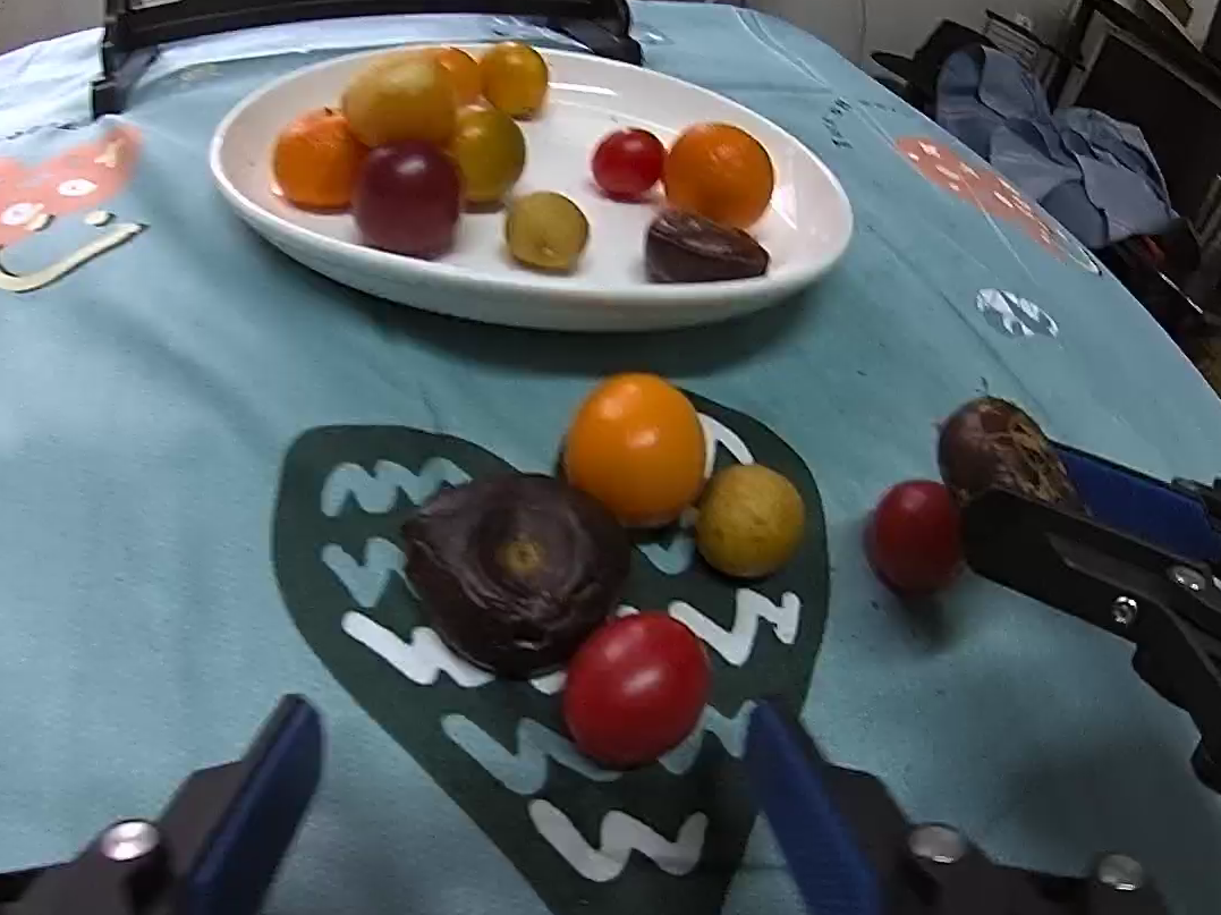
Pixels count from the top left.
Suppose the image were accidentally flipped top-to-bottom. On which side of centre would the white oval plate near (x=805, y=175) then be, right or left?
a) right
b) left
a) right
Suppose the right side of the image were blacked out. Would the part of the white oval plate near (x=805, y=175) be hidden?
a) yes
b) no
a) yes
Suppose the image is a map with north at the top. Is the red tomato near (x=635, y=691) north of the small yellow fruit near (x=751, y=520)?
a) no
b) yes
a) no
